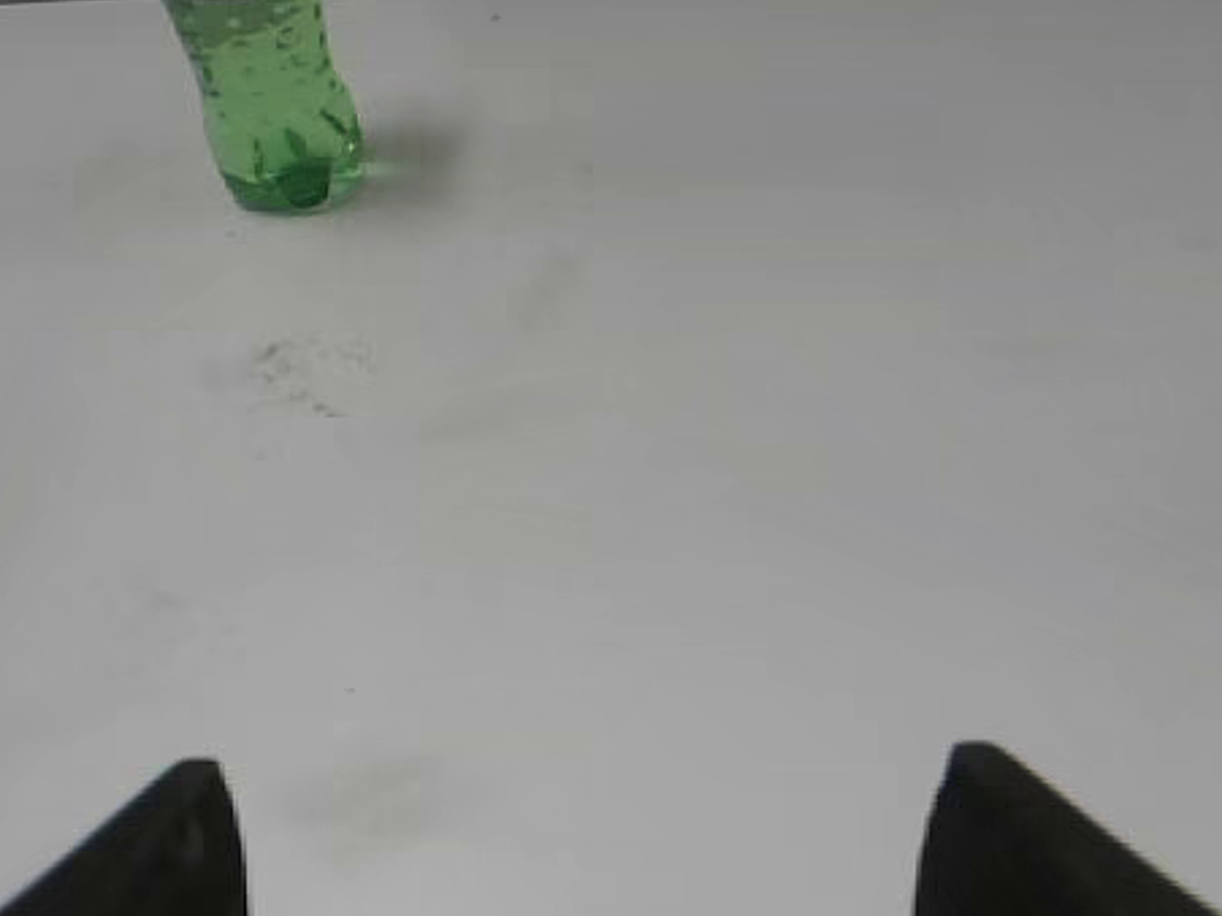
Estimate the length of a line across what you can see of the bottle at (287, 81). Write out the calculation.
Actual size ≈ 5.1 cm
Edge pixels: (205, 106), (335, 68)
Size in the image = √((335 − 205)² + (106 − 68)²) = 135 px
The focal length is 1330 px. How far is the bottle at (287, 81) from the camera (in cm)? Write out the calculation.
Distance from the camera = focal length × actual size ÷ size in the image = 1330 × 5.1 ÷ 135 = 50.2 cm
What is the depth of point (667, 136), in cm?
55.4
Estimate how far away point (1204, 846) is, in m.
0.354
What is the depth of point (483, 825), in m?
0.370
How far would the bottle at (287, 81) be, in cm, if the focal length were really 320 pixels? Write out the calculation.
Distance from the camera = focal length × actual size ÷ size in the image = 320 × 5.1 ÷ 135 = 12.1 cm
